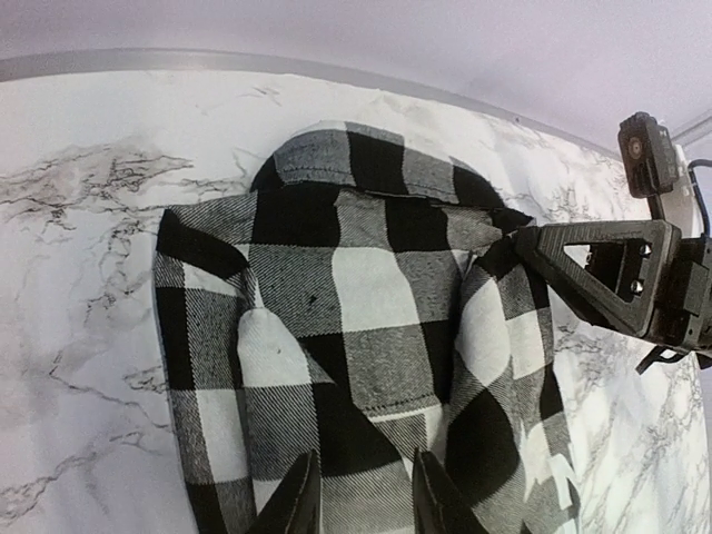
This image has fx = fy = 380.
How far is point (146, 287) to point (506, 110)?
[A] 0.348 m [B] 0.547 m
A
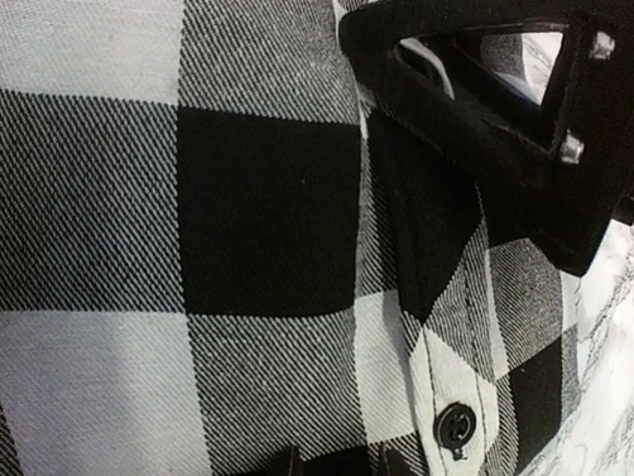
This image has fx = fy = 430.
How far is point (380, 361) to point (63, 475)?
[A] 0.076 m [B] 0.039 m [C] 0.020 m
A
